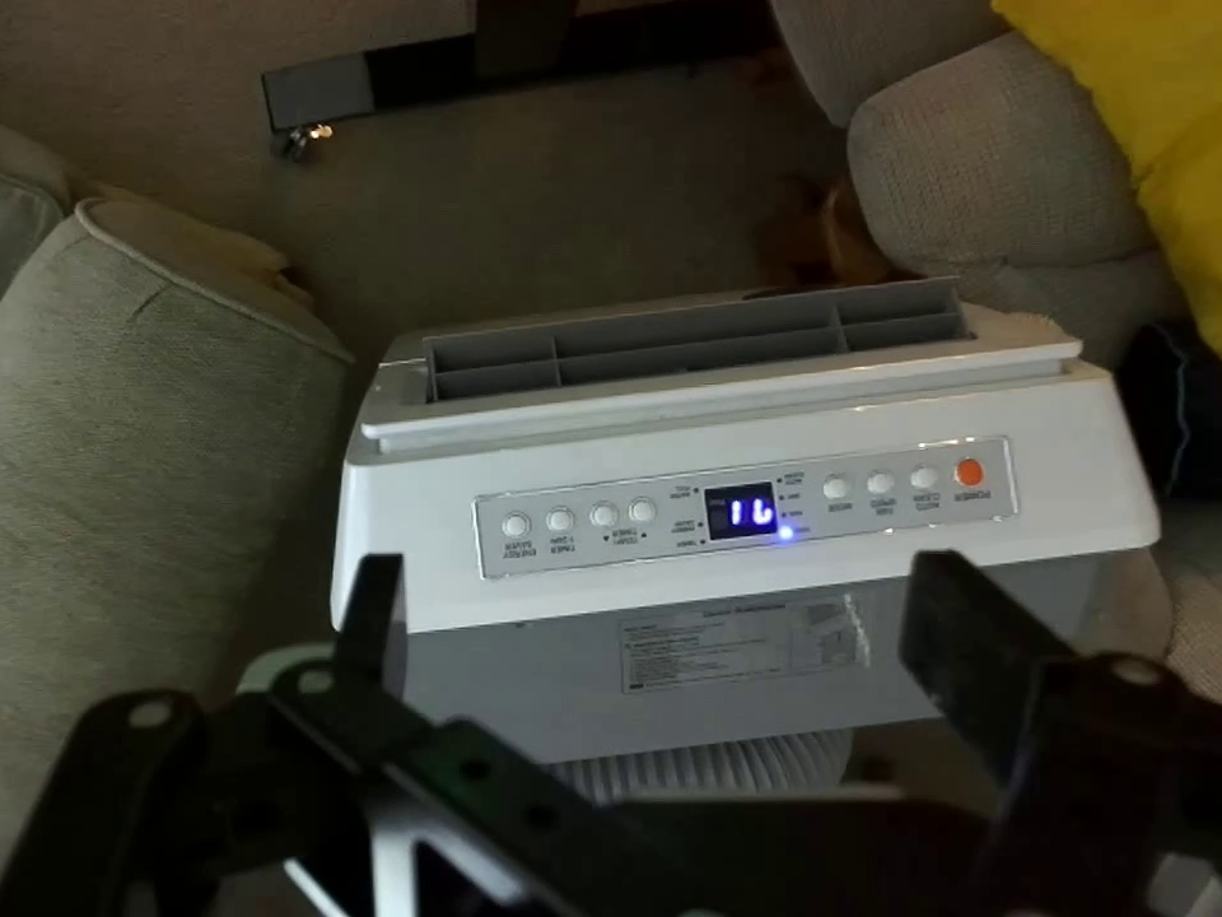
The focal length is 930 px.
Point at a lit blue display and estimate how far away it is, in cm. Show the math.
Location: (740, 511)
Opposite edges: (707, 515), (775, 507)
Span in pixels = √((775 - 707)² + (515 - 507)²) = 68 px
Actual span ≈ 3.9 cm
Depth = focal length · actual span / span in pixels = 930 · 3.9 / 68 = 53.3 cm
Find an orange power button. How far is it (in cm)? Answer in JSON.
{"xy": [966, 473], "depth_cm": 53.7}
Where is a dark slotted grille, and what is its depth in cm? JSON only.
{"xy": [698, 345], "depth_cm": 59.8}
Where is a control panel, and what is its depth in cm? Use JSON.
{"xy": [666, 543], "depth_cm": 53.9}
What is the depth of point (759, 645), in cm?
57.0
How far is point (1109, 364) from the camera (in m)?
0.892
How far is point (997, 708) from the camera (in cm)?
13.3
